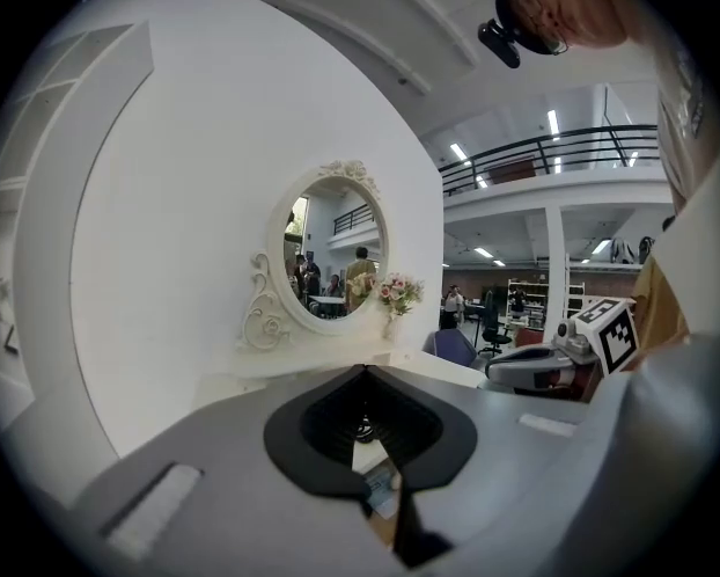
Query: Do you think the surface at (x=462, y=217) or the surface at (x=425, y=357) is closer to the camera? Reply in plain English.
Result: That would be the surface at (x=425, y=357).
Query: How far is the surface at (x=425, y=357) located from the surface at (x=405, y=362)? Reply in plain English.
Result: 15.3 cm
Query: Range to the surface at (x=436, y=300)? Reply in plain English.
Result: That's 118.1 cm.
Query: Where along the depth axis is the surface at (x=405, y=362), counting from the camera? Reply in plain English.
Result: About 72.2 cm.
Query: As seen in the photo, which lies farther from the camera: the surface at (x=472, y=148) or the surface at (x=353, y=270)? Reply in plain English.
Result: That's the surface at (x=472, y=148).
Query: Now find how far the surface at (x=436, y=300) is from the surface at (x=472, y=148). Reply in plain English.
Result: Roughly 542.2 cm.
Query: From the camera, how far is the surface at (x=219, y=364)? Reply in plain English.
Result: It's roughly 43.8 cm from the lens.
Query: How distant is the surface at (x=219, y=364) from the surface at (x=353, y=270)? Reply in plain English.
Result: About 60.0 cm, straight-line.
